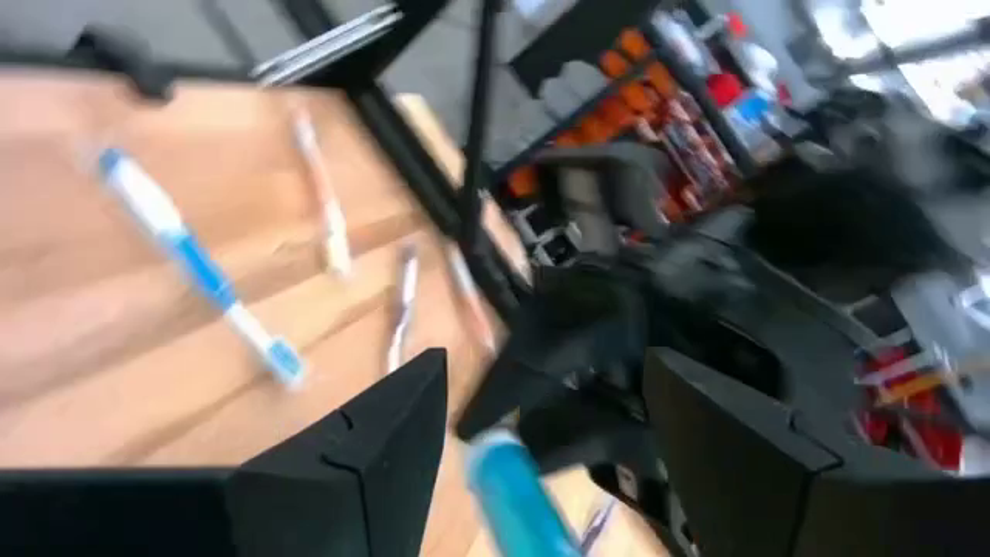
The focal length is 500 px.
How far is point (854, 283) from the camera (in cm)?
20.8
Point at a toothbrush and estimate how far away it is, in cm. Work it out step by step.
Position in the image: (143, 194)
Edges: (103, 151), (301, 377)
Apparent size = √((301 − 103)² + (377 − 151)²) = 300 px
Actual size ≈ 18.5 cm
Depth = focal length × actual size / apparent size = 500 × 18.5 / 300 = 30.8 cm
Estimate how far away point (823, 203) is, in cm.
20.9
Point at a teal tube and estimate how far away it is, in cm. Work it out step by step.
Position in the image: (531, 533)
Edges: (487, 519), (542, 488)
Apparent size = √((542 − 487)² + (519 − 488)²) = 63 px
Actual size ≈ 2.0 cm
Depth = focal length × actual size / apparent size = 500 × 2.0 / 63 = 15.9 cm
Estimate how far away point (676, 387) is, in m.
0.090
